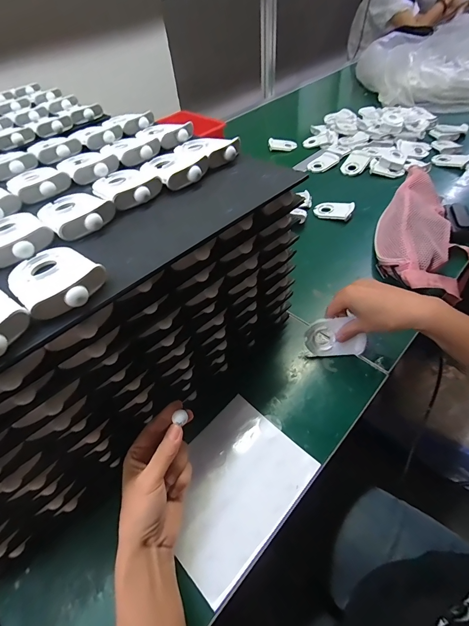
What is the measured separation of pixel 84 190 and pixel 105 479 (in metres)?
0.33

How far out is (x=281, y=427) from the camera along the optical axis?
0.40 meters

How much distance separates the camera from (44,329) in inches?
8.69

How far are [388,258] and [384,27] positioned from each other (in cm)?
177.6

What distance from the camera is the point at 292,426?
0.40 meters

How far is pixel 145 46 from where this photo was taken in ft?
3.83

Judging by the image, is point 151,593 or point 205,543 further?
point 205,543

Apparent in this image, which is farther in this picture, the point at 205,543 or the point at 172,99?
the point at 172,99

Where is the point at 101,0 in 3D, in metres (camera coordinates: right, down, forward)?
(-0.447, -1.049, 1.043)

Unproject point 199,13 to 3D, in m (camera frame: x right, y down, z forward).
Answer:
(-0.126, -1.084, 1.127)

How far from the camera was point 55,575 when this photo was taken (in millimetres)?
323

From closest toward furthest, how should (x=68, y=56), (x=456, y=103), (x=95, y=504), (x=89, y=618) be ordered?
(x=89, y=618)
(x=95, y=504)
(x=456, y=103)
(x=68, y=56)

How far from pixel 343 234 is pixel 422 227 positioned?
17.2 cm

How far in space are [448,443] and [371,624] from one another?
2.095ft

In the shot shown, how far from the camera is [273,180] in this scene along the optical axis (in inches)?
13.14

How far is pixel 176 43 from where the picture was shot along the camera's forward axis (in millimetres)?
1231

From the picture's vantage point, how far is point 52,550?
0.34m

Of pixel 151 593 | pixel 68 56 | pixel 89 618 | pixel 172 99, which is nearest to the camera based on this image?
pixel 151 593

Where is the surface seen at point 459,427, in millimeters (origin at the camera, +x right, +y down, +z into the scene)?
(629, 320, 867)

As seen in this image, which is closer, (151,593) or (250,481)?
(151,593)

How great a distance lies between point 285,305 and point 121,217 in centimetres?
28.5

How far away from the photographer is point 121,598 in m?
0.26

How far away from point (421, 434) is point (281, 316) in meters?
0.64
